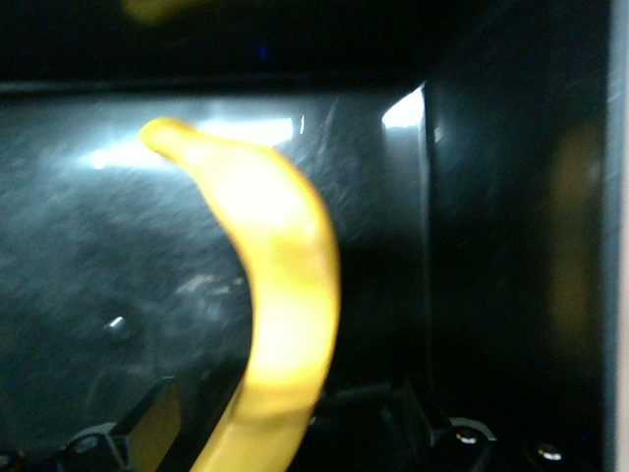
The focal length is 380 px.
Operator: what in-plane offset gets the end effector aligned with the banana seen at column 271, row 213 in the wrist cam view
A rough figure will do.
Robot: 7 mm left; 74 mm up
